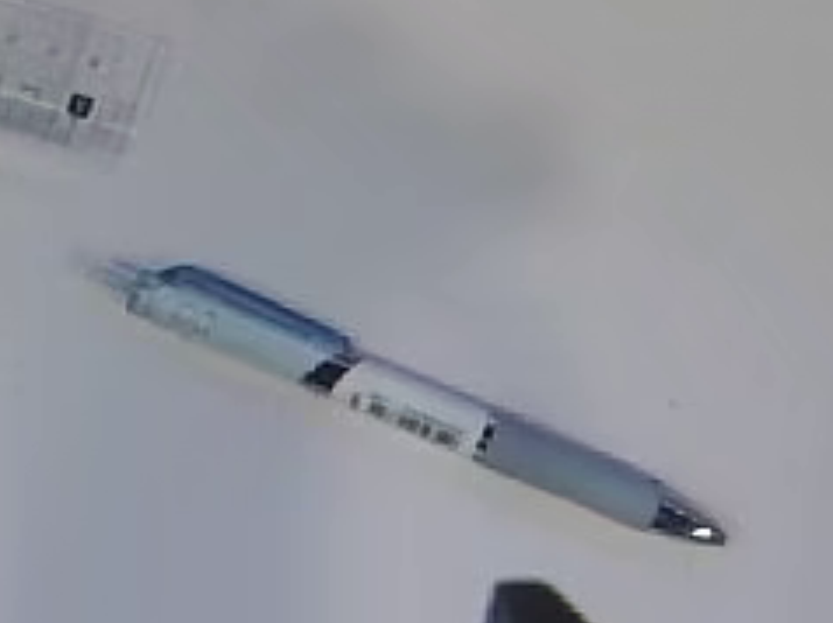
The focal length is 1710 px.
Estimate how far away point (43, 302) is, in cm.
39.0
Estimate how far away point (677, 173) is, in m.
0.390
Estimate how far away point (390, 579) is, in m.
0.374
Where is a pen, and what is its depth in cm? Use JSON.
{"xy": [197, 306], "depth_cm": 37.9}
